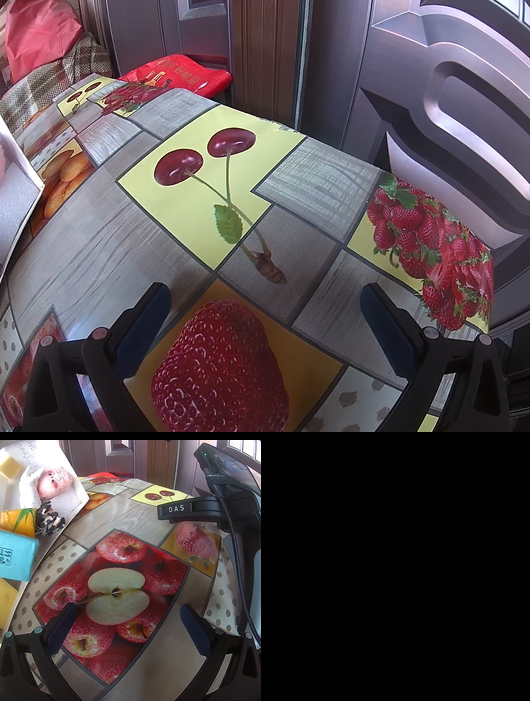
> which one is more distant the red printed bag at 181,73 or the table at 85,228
the red printed bag
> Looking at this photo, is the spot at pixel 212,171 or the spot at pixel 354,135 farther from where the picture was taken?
the spot at pixel 354,135
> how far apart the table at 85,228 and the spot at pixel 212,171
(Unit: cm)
10.9 centimetres
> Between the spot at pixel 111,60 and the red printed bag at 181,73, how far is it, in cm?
26.7 centimetres
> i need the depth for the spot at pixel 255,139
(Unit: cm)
17.5 centimetres
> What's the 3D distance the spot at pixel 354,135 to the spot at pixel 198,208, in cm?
37.4 centimetres
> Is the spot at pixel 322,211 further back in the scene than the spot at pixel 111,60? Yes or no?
no
